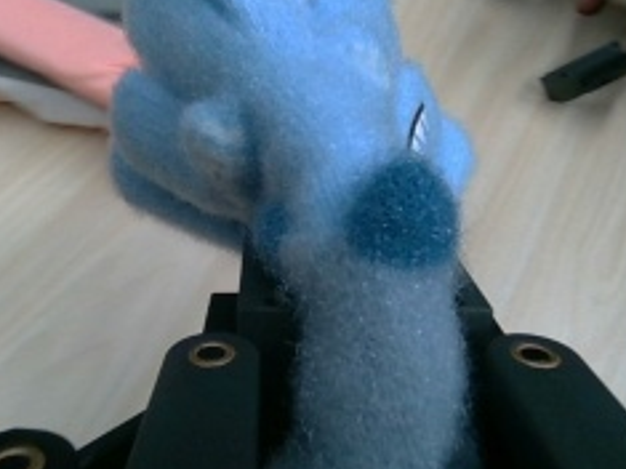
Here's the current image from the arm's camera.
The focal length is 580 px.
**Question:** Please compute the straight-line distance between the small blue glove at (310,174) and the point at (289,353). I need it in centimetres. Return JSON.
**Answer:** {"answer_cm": 2.5}

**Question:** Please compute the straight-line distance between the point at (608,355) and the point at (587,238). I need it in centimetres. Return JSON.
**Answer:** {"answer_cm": 5.9}

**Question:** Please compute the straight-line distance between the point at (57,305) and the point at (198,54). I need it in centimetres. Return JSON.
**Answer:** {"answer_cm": 16.6}

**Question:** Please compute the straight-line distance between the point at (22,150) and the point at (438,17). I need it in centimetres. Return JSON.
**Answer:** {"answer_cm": 24.3}

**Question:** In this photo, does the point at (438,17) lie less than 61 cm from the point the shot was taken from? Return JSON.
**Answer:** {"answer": true}

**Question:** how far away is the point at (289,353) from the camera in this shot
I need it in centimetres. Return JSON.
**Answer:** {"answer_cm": 7.9}

